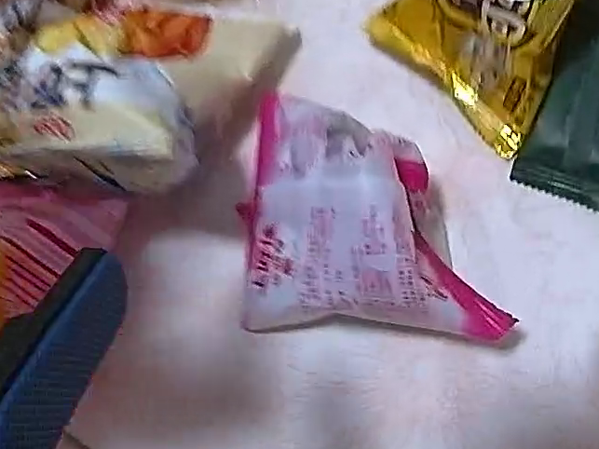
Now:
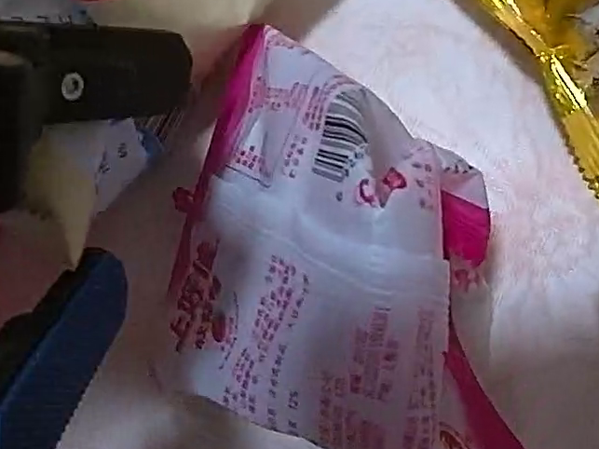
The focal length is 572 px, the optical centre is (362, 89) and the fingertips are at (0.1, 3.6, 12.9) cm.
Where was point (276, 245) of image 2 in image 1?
[311, 200]
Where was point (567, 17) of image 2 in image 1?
[455, 49]
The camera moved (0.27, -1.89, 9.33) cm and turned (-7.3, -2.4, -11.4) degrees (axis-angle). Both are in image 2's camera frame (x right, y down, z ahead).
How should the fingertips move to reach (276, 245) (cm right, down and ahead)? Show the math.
Same point in image 1: (311, 200)
Lens distortion: small
With the camera's turn undone = (311, 200) rotated by (7.3, 2.4, 11.4) degrees = (322, 116)
Disparity in y = 116 - 245 = -129 px
Pixels from centre = 116 - 89 = 27 px
Depth = (focal length · move down - pixels from centre · move ahead) / disparity = (572 · (-1.89) - 27 · 9.33) / (-129) = (-1081.08 - 251.91) / (-129) = -1332.99 / (-129) = 10.3 cm
Right of the camera = (x - centre x) · depth / focal length = (276 - 362) · 10.3 / 572 = -1.5 cm
Down from the camera = (y - centre y) · depth / focal length = (245 - 89) · 10.3 / 572 = 2.8 cm
Offset = (right, down, depth) - fingertips = (-1.5, 2.8, 10.3) - (0.1, 3.6, 12.9) = (-1.6, -0.8, -2.6) cm
Between the fingers? maybe
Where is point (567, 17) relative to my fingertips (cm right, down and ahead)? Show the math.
Same point in image 1: (455, 49)
Lens distortion: too large to triangulate
Estimated depth ≈ 13.4 cm
Right of the camera ≈ 5.1 cm
Down from the camera ≈ -1.8 cm
Offset = (right, down, depth) - fingertips = (5.1, -1.8, 13.4) - (0.1, 3.6, 12.9) = (5.0, -5.4, 0.5) cm
Between the fingers? no
